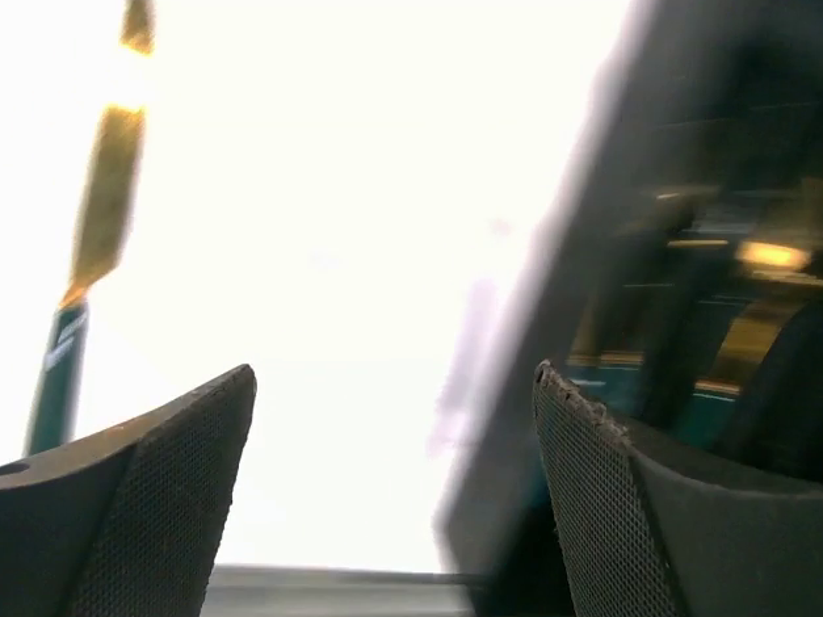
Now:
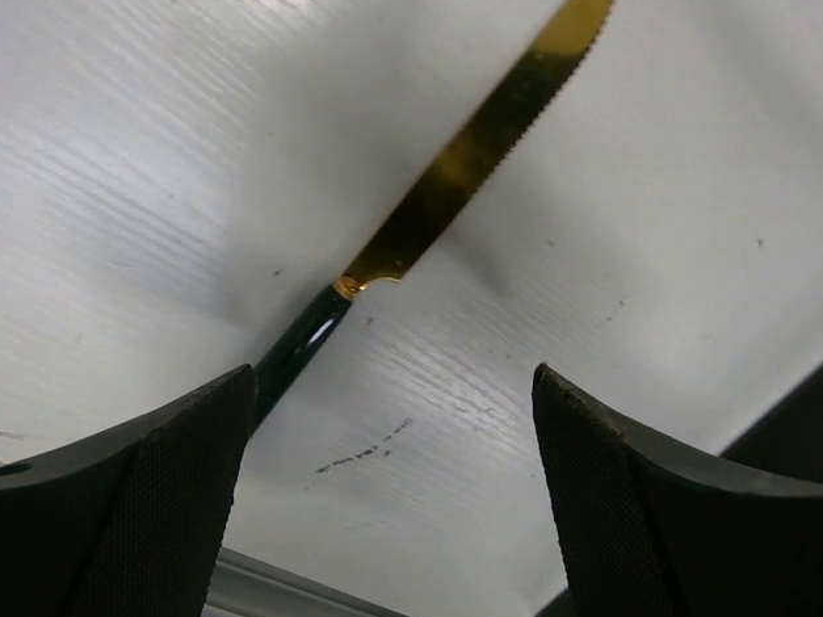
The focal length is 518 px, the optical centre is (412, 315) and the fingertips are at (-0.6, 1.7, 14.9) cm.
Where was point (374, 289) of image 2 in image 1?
[99, 288]
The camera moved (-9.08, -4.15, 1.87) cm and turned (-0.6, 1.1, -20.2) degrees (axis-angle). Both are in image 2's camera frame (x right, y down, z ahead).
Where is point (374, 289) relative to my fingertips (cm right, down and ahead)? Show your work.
Same point in image 1: (99, 288)
Lens distortion: small
With the camera's turn undone = (99, 288) rotated by (0.6, -1.1, 20.2) degrees = (115, 173)
Shift in x = 115 − 374 = -259 px
Pixels from centre = 115 − 412 = -297 px
Depth = (focal length × move right − pixels from centre × move ahead) ÷ shift = (518 × (-9.08) − (-297) × 1.87) ÷ (-259) = (-4703.44 − (-555.39)) ÷ (-259) = -4148.05 ÷ (-259) = 16.0 cm
Right of the camera = (x − centre x) × depth ÷ focal length = (374 − 412) × 16.0 ÷ 518 = -1.2 cm
Down from the camera = (y − centre y) × depth ÷ focal length = (289 − 315) × 16.0 ÷ 518 = -0.8 cm
From the fingertips = (right, down, depth) − fingertips = (-1.2, -0.8, 16.0) − (-0.6, 1.7, 14.9) = (-0.6, -2.5, 1.1) cm
Would closing now pinch that exact spot? no
